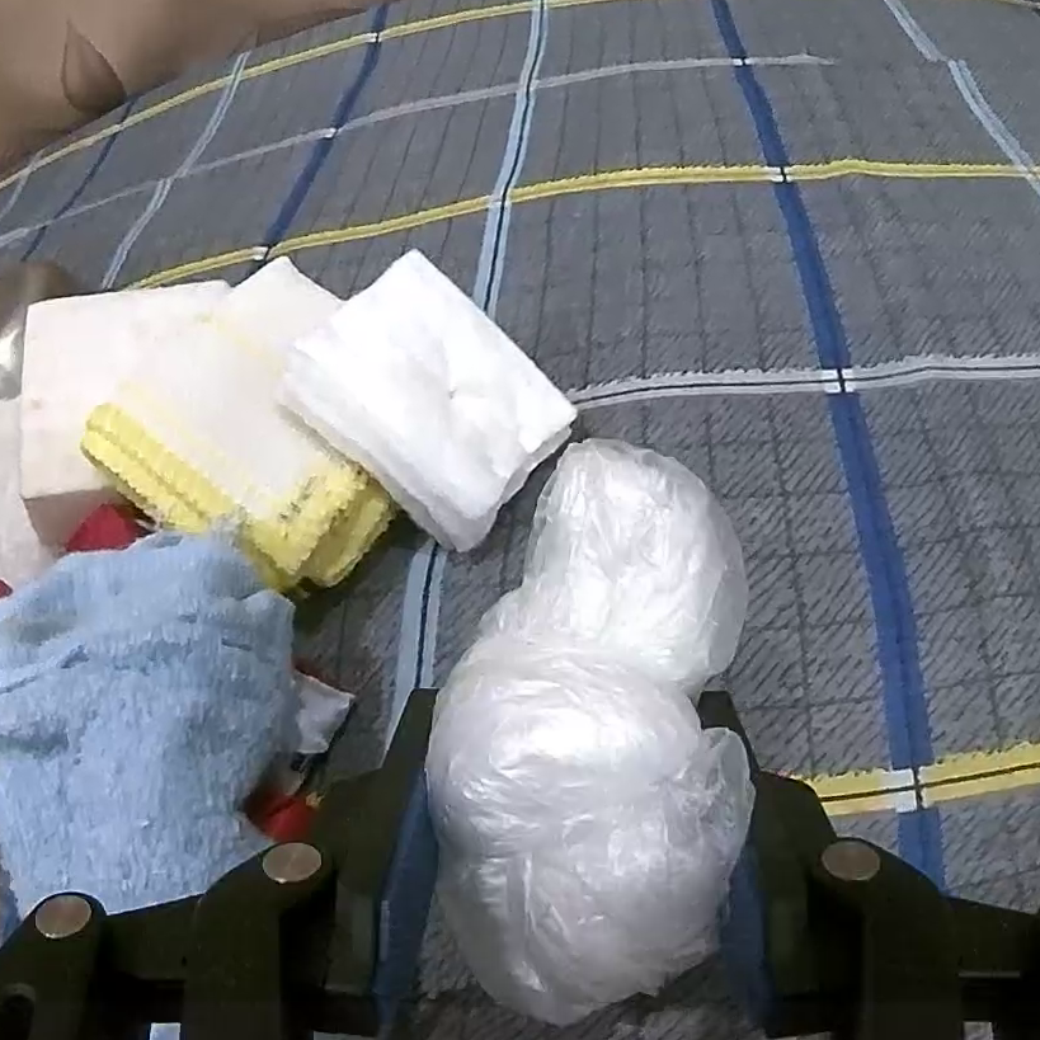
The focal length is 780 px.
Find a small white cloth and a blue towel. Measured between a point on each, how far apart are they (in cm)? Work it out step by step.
Small white cloth: at (406, 381), depth ≈ 17.3 cm
Blue towel: at (131, 685), depth ≈ 11.8 cm
Difference in the image plane ≈ 7.1 cm
Depth difference = 17.3 − 11.8 = 5.5 cm
Total distance = √(difference in the image plane² + depth difference²) = √(7.1² + 5.5²) = 9.0 cm
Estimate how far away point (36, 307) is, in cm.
18.8
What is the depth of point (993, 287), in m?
0.21
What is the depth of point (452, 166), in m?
0.30
